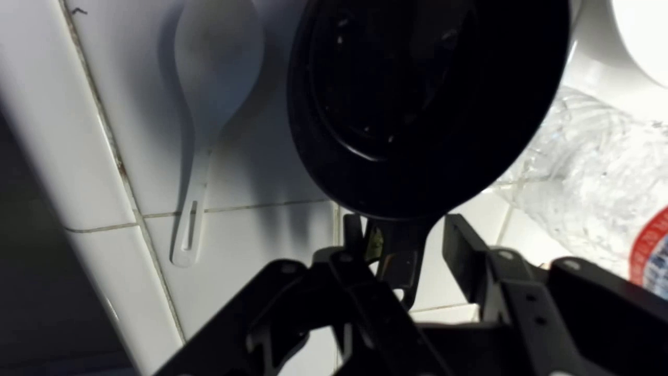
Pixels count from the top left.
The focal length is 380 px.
How far apart are the point at <653, 264> and the white plastic spoon at <217, 63> in real space, point to point?
16.5 cm

What depth would a depth sensor at the camera report for the flat handle at <405, 260>?
16.7 cm

Guess how far the small black pot at <501, 115> is from the lens.
14.3 cm

